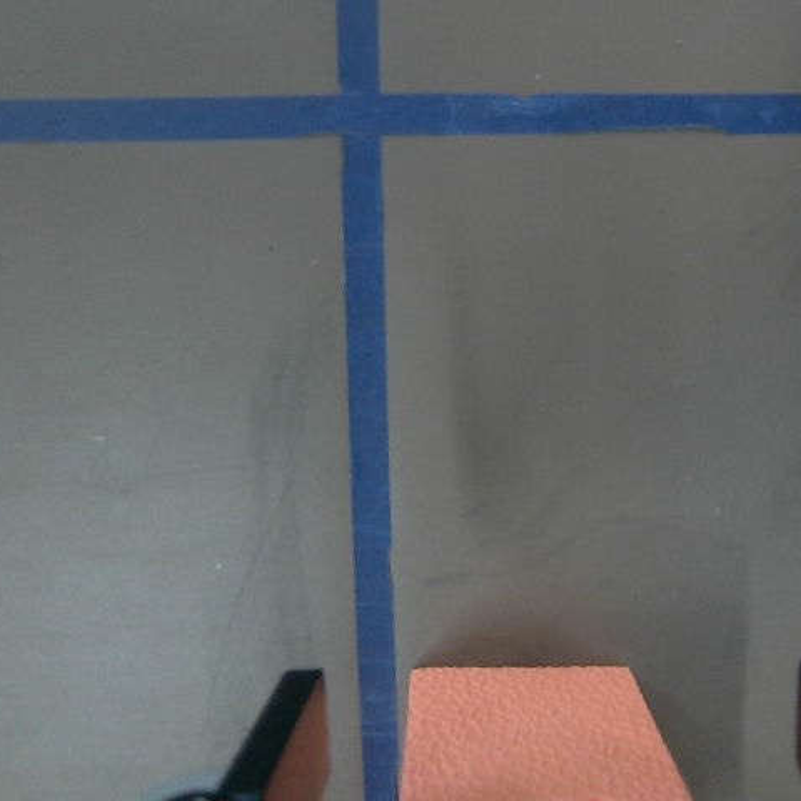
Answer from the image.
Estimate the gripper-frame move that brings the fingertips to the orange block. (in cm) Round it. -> left 1 cm / down 2 cm / forward 1 cm
